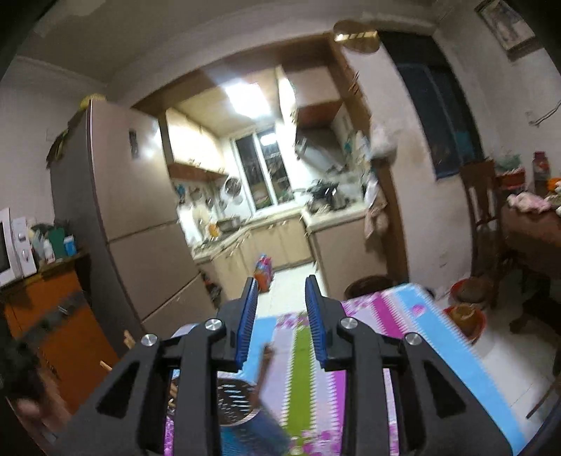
So how far away from us is the round perforated metal utensil holder at pixel <234, 400> in this picture, in m?
The distance from the camera to the round perforated metal utensil holder at pixel <234, 400> is 0.19 metres.
please estimate depth for pixel <452, 314>
Give it in m.
The distance between the lens and pixel <452, 314> is 0.93 metres.
pixel <276, 229> vs the tall beige refrigerator at pixel <137, 218>, which is further away
In this photo, of pixel <276, 229> and the tall beige refrigerator at pixel <137, 218>, the more distant one is pixel <276, 229>.
Which object lies further away from the lens, pixel <256, 98> or pixel <413, 363>?
Of the two, pixel <256, 98> and pixel <413, 363>, the farther is pixel <256, 98>.
Camera-wise, pixel <199, 160> or pixel <329, 84>, which is closer?
Of pixel <199, 160> and pixel <329, 84>, nearest the camera position is pixel <329, 84>.
How far from the camera would you say pixel <227, 235> is, in m?
From the look of it, pixel <227, 235> is 2.68 metres from the camera.
